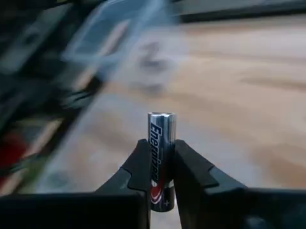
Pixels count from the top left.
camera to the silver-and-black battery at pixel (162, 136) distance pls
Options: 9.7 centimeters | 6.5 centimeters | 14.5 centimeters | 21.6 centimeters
9.7 centimeters
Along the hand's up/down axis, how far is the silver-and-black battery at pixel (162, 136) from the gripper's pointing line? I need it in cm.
1.2 centimeters up.
